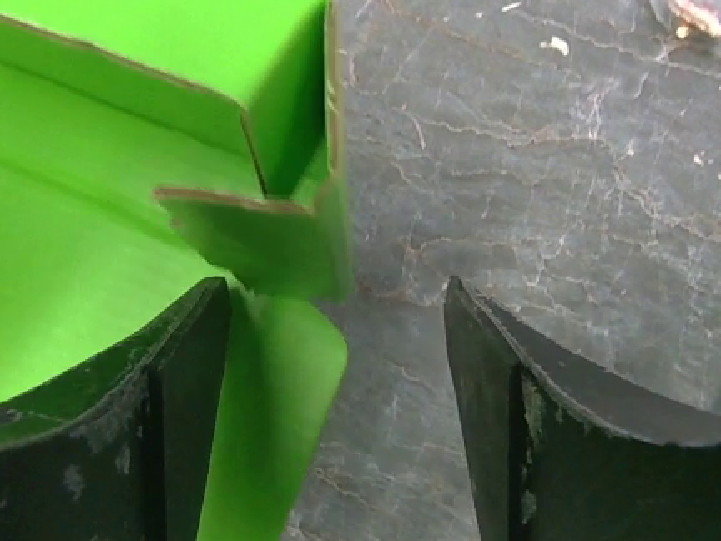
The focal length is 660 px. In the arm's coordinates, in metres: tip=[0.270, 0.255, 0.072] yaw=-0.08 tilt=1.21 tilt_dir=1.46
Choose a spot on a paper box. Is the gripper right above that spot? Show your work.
Paper box: at (85, 126)
Where the gripper would land: (334, 294)
Error right in the image ≈ -0.059 m
Error up in the image ≈ 0.040 m
Image right, in the arm's axes = (cos(yaw), sin(yaw)) = (cos(-0.08), sin(-0.08)) = (0.997, -0.080)
Image up, in the arm's axes = (-sin(yaw), cos(yaw)) = (0.080, 0.997)
Move = error right * image right + error up * image up = -0.059 * (0.997, -0.080) + 0.040 * (0.080, 0.997) = (-0.056, 0.045) m
Goal = tip + move = (0.270, 0.255) + (-0.056, 0.045) = (0.214, 0.300) m
Distance to move = sqrt((-0.056)^2 + 0.045^2) = 0.072 m
Lined up (within 0.02 m)? 0.072 >= 0.02, so no
